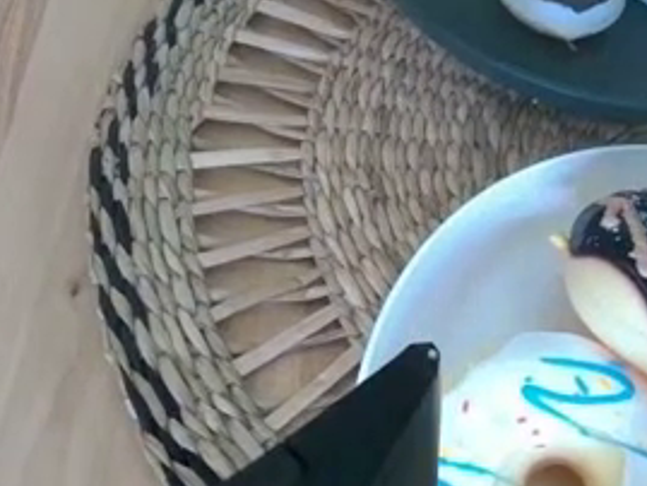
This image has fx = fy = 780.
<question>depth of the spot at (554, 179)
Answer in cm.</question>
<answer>23.0 cm</answer>
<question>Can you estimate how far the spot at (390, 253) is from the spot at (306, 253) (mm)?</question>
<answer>25 mm</answer>
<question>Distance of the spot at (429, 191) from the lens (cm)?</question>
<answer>25.6 cm</answer>
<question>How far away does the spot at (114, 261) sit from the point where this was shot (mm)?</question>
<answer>240 mm</answer>
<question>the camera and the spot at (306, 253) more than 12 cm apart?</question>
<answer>Yes</answer>
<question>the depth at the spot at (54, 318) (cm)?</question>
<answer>23.8 cm</answer>
